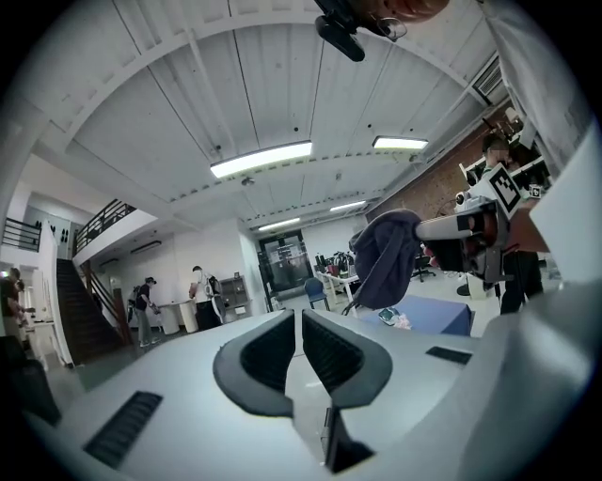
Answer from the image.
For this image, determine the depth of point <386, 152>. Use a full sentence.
Point <386, 152> is at a depth of 7.8 ft.
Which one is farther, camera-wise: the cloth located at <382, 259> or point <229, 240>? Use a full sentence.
In this photo, of the cloth located at <382, 259> and point <229, 240>, the more distant one is point <229, 240>.
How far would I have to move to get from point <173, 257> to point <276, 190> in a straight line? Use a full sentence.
Point <173, 257> and point <276, 190> are 10.4 ft apart.
